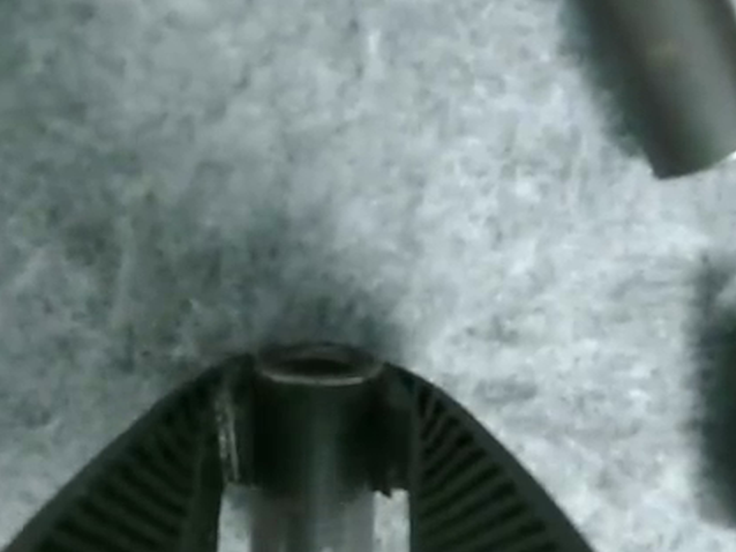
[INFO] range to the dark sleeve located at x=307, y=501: 0.109 m
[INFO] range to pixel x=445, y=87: 0.115 m
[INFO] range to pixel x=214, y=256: 0.116 m
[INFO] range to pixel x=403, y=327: 0.119 m
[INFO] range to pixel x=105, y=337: 0.117 m
